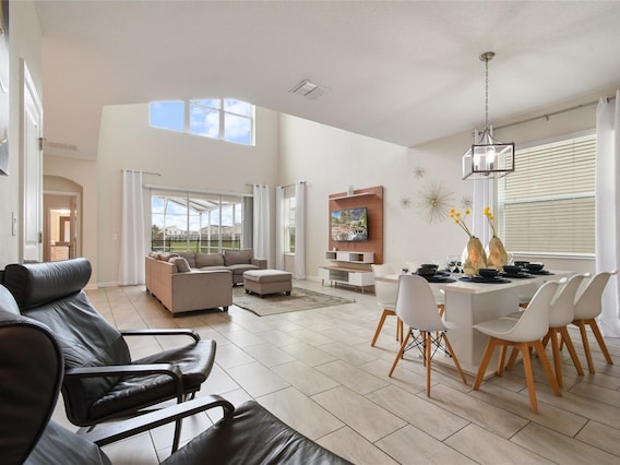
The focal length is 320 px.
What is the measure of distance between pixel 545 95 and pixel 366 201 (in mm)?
3692

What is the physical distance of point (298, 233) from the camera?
339 inches

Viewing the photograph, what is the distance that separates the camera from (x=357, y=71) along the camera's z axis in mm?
3160

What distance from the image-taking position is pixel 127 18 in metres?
2.47

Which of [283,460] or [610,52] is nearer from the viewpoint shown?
[283,460]

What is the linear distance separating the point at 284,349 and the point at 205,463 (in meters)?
2.20

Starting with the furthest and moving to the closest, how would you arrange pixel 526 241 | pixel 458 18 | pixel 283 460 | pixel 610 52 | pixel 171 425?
pixel 526 241 → pixel 610 52 → pixel 458 18 → pixel 171 425 → pixel 283 460

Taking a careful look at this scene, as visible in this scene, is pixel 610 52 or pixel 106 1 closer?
pixel 106 1

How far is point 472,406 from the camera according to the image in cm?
206

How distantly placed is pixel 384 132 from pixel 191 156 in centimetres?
553

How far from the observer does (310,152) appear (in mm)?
8491

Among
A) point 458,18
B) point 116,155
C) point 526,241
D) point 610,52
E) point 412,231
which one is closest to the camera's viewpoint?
point 458,18

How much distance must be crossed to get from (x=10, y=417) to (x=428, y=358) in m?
2.29

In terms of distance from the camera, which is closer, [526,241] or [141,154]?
[526,241]

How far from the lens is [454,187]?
505 cm

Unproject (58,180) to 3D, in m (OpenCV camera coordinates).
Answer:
(-5.19, -1.07, 6.76)

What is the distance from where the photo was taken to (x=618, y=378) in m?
2.43

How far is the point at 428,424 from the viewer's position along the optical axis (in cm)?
188

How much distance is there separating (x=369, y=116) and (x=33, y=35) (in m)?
3.39

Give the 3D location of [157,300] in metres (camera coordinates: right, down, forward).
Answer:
(-2.66, 1.20, 5.67)

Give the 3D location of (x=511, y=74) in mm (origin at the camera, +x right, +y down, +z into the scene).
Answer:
(2088, -1634, 3185)

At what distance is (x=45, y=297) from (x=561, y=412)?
3027 mm

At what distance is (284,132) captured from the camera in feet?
31.5
